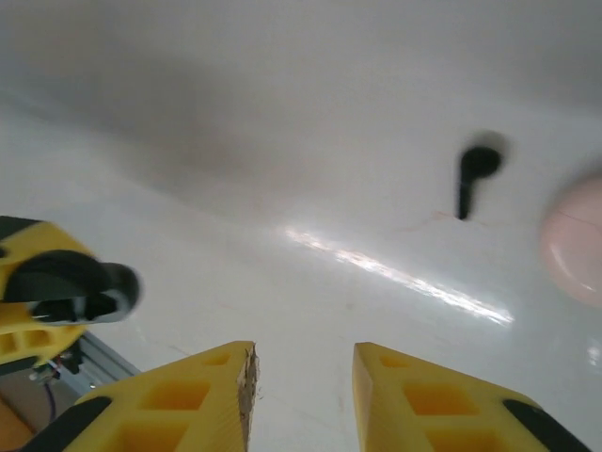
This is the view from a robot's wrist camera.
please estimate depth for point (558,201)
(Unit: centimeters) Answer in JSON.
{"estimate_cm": 14.5}
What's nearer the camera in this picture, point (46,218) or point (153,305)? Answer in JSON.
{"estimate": "point (153,305)"}
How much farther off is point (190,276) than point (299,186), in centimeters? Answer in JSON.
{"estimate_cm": 7.9}
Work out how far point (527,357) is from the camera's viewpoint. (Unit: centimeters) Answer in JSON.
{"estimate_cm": 17.0}
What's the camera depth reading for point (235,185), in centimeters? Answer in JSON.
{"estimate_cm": 23.3}
